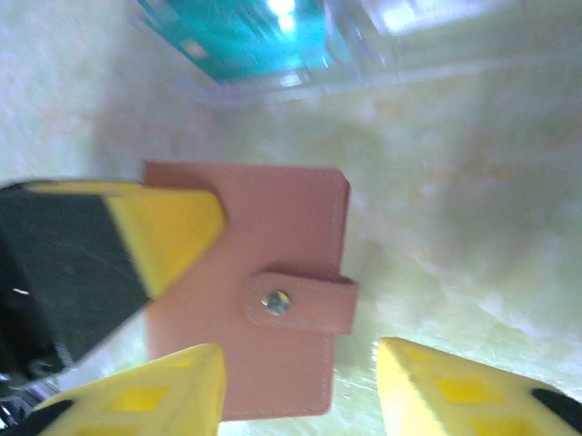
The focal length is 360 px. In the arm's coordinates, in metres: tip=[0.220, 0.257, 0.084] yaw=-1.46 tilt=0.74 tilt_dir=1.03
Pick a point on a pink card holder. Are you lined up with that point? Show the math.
Pink card holder: pixel (273, 245)
Going straight down, the gripper lands at: (402, 298)
Offset right in the picture ≈ -0.031 m
Offset up in the picture ≈ 0.026 m
Picture right, in the arm's axes = (cos(yaw), sin(yaw)) = (cos(-1.46), sin(-1.46)) = (0.111, -0.994)
Picture up, in the arm's axes = (-sin(yaw), cos(yaw)) = (0.994, 0.111)
Move = offset right · picture right + offset up · picture up = -0.031 · (0.111, -0.994) + 0.026 · (0.994, 0.111) = (0.022, 0.034) m
Goal = tip + move = (0.220, 0.257) + (0.022, 0.034) = (0.242, 0.291) m
Length of the move = √(0.022² + 0.034²) = 0.040 m
Lined up (within 0.02 m)? 0.040 ≥ 0.02, so no
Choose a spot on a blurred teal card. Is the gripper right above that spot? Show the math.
Blurred teal card: pixel (245, 32)
Going straight down, the gripper lands at: (402, 298)
Offset right in the picture ≈ -0.055 m
Offset up in the picture ≈ 0.120 m
Picture right, in the arm's axes = (cos(yaw), sin(yaw)) = (cos(-1.46), sin(-1.46)) = (0.111, -0.994)
Picture up, in the arm's axes = (-sin(yaw), cos(yaw)) = (0.994, 0.111)
Move = offset right · picture right + offset up · picture up = -0.055 · (0.111, -0.994) + 0.120 · (0.994, 0.111) = (0.113, 0.068) m
Goal = tip + move = (0.220, 0.257) + (0.113, 0.068) = (0.333, 0.325) m
Length of the move = √(0.113² + 0.068²) = 0.132 m
Lined up (within 0.02 m)? 0.132 ≥ 0.02, so no
